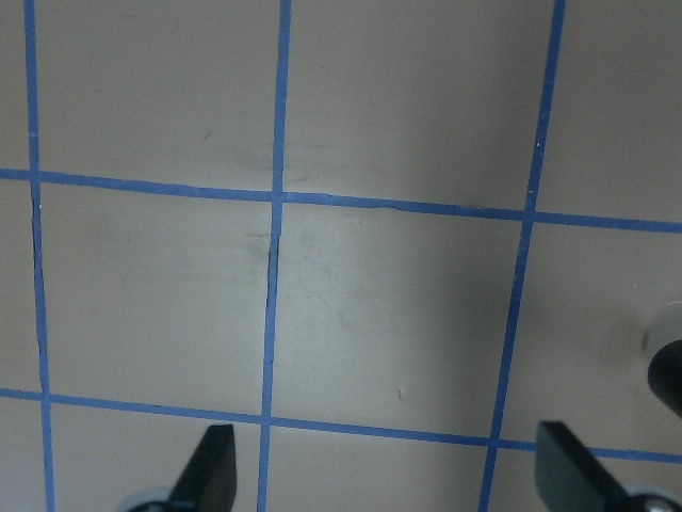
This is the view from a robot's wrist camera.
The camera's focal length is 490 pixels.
Question: does the point at x=413, y=219 exceed 1000 mm in distance from the camera
Yes or no?
Answer: no

Question: Depth of the point at x=79, y=239 from the viewer in millimetres? Reply in plain English.
Answer: The point at x=79, y=239 sits about 494 mm away.

Question: Looking at this photo, what's the depth of the point at x=113, y=203 in millimetres? Reply in plain English.
Answer: About 485 mm.

Question: How much distance lies between the point at x=113, y=203 and the point at x=104, y=54, point to point in millimetres? Reply in plain English.
Answer: ~138 mm

Question: Find the distance between the point at x=524, y=385 and the camera. I need it in millimetres. Reply in plain English.
Answer: 500 mm from the camera.

Question: Estimate how far from the lens the point at x=280, y=145 is. I need it in millimetres. Reply in plain English.
Answer: Estimated at 465 mm.

